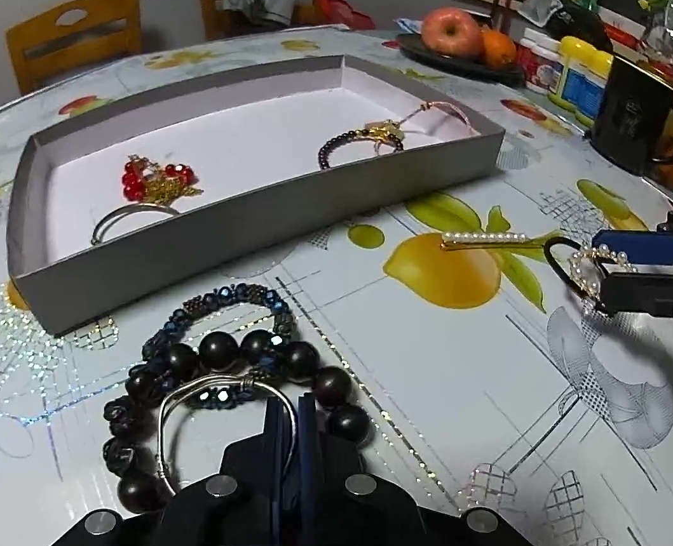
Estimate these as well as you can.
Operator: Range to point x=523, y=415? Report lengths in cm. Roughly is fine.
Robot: Roughly 13 centimetres from the viewpoint.
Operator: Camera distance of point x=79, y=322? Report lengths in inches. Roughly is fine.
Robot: 6 inches, roughly.
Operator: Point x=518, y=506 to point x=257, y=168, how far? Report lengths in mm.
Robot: Around 227 millimetres, point to point.
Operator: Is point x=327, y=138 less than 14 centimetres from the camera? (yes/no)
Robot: no
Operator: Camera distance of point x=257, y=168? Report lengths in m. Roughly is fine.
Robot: 0.24 metres or so.
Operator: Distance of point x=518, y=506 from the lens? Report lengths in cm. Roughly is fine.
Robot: 11 centimetres.
